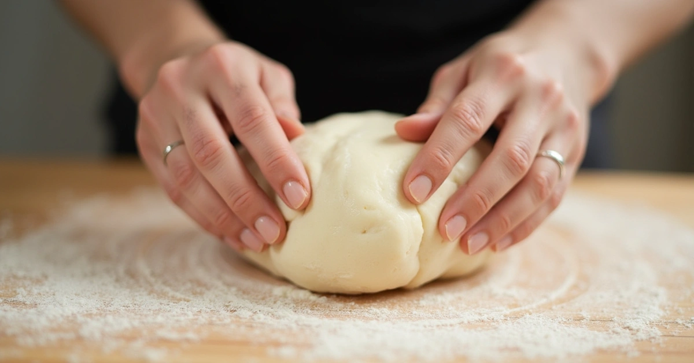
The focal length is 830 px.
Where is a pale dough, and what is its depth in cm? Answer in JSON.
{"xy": [364, 213], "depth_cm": 38.1}
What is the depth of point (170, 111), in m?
0.413
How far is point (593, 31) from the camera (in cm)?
47.2
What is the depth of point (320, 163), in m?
0.402
